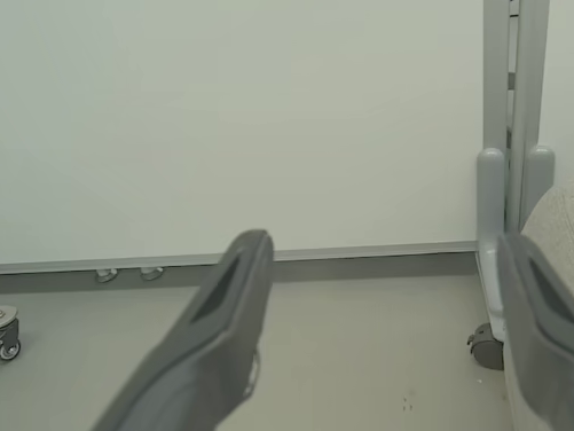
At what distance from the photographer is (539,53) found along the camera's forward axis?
2.249 feet

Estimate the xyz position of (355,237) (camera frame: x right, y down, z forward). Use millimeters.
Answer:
(109, 36, 884)

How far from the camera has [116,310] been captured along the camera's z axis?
3.287 ft

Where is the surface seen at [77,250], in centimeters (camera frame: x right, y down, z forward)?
(-34.7, 5.8, 99.3)

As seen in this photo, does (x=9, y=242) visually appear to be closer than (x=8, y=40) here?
No

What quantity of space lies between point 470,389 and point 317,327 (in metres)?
0.251

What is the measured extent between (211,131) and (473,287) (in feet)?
1.549

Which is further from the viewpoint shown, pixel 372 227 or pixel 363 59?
pixel 372 227

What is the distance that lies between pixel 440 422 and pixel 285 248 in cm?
36.1

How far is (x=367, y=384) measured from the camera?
29.59 inches

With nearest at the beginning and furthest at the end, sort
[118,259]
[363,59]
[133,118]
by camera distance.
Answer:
1. [363,59]
2. [133,118]
3. [118,259]

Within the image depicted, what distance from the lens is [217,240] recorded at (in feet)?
3.050

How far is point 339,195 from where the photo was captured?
0.849 meters

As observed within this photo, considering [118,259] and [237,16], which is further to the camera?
[118,259]

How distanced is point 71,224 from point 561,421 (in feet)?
3.180

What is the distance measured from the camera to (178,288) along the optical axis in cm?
101.7

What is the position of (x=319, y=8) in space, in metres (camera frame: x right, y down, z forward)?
(0.041, -0.264, 0.712)

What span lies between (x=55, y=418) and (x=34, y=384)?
0.089m

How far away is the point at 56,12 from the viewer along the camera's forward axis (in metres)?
0.779

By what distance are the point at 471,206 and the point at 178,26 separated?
0.486 meters

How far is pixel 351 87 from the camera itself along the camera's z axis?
2.491 ft

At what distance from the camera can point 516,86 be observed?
718mm

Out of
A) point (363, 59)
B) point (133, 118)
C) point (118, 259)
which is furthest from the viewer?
point (118, 259)
